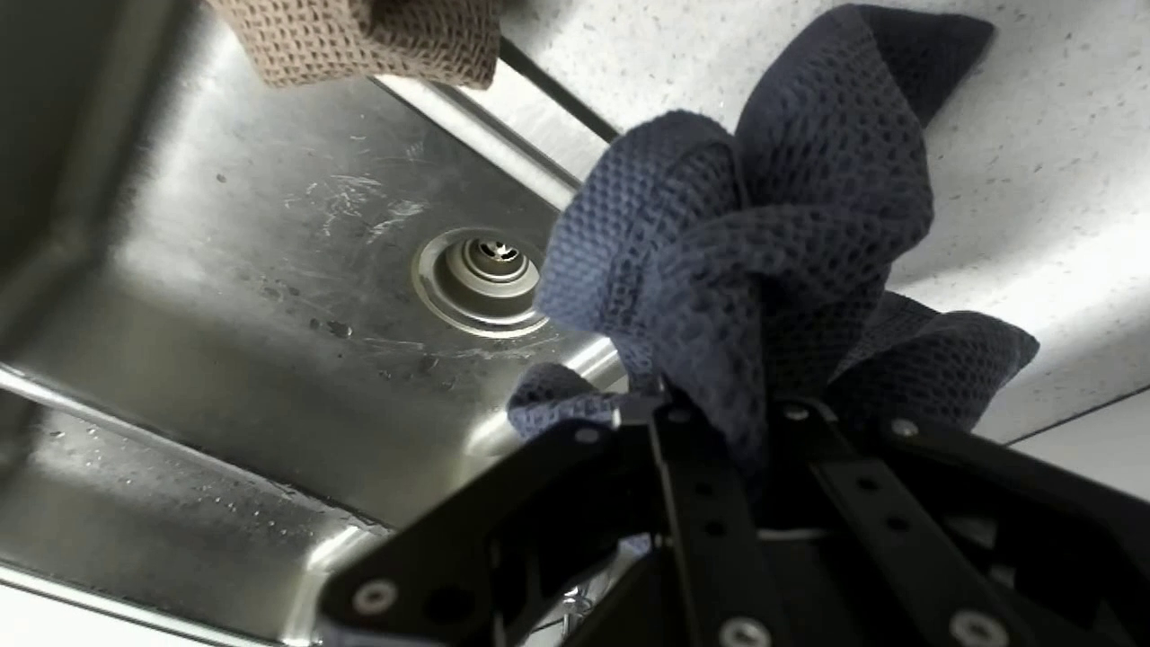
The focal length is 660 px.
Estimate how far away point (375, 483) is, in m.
0.575
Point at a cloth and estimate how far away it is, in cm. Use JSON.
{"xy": [313, 41], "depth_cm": 20.0}
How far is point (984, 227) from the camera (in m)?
0.283
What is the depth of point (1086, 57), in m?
0.230
